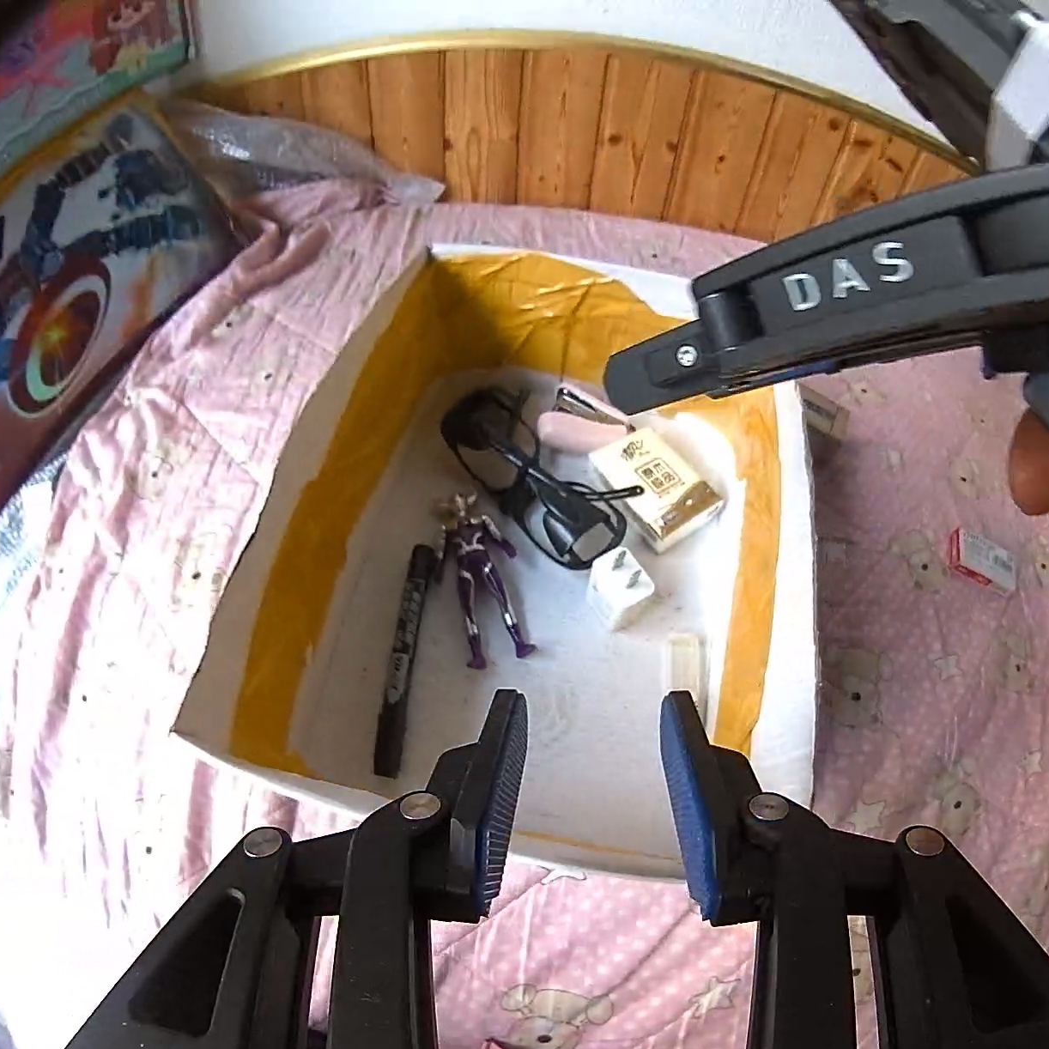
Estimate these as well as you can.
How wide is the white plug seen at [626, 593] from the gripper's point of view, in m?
0.036 m
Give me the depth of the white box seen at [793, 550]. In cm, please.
22.9 cm
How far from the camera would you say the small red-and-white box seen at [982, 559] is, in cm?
35.7 cm
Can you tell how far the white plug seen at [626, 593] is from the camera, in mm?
287 mm
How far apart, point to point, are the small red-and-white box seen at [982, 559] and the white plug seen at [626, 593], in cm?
31.5 cm
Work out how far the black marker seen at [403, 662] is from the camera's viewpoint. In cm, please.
27.3 cm
